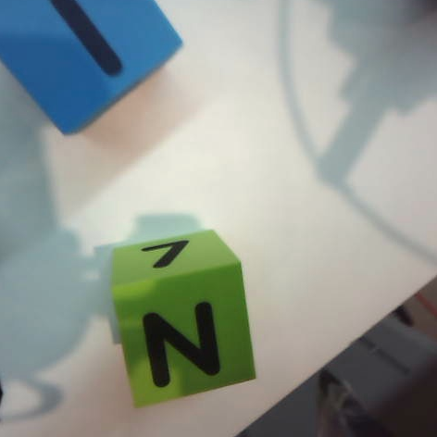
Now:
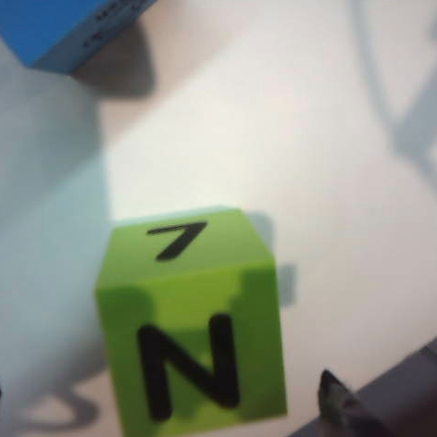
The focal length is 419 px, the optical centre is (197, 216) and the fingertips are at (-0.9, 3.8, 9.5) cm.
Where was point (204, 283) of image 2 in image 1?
[191, 280]
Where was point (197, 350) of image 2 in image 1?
[187, 330]
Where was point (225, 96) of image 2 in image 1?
[199, 146]
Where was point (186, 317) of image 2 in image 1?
[178, 305]
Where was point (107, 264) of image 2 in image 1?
[115, 272]
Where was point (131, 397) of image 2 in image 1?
[139, 368]
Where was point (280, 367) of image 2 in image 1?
[248, 341]
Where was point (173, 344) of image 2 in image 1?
[170, 326]
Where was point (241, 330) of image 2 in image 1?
[218, 313]
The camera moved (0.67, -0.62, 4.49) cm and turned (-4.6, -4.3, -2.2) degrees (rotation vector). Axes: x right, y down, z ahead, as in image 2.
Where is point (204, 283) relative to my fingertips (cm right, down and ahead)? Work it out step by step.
In image 1: (191, 280)
Lens distortion: small
Corrected for the turn = (191, 280) rotated by (4.6, 4.3, 2.2) degrees = (221, 246)
Parallax in y = 246 − 283 = -37 px
Pixels from centre = 246 − 216 = 30 px
Depth = (focal length × move down − pixels from centre × move ahead) ÷ parallax = (419 × (-0.62) − 30 × 4.49) ÷ (-37) = (-259.78 − 134.7) ÷ (-37) = -394.48 ÷ (-37) = 10.7 cm
Right of the camera = (x − centre x) × depth ÷ focal length = (204 − 197) × 10.7 ÷ 419 = 0.2 cm
Down from the camera = (y − centre y) × depth ÷ focal length = (283 − 216) × 10.7 ÷ 419 = 1.7 cm
From the fingertips = (right, down, depth) − fingertips = (0.2, 1.7, 10.7) − (-0.9, 3.8, 9.5) = (1.1, -2.1, 1.2) cm
Between the fingers? no
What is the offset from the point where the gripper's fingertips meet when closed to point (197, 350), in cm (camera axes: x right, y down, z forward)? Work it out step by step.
In image 1: (187, 330)
Lens distortion: small
Corrected for the turn = (187, 330) rotated by (4.6, 4.3, 2.2) degrees = (215, 295)
Parallax in y = 295 − 350 = -55 px
Pixels from centre = 295 − 216 = 79 px
Depth = (focal length × move down − pixels from centre × move ahead) ÷ parallax = (419 × (-0.62) − 79 × 4.49) ÷ (-55) = (-259.78 − 354.71) ÷ (-55) = -614.49 ÷ (-55) = 11.2 cm
Right of the camera = (x − centre x) × depth ÷ focal length = (197 − 197) × 11.2 ÷ 419 = 0.0 cm
Down from the camera = (y − centre y) × depth ÷ focal length = (350 − 216) × 11.2 ÷ 419 = 3.6 cm
From the fingertips = (right, down, depth) − fingertips = (0.0, 3.6, 11.2) − (-0.9, 3.8, 9.5) = (0.9, -0.2, 1.7) cm
Between the fingers? no
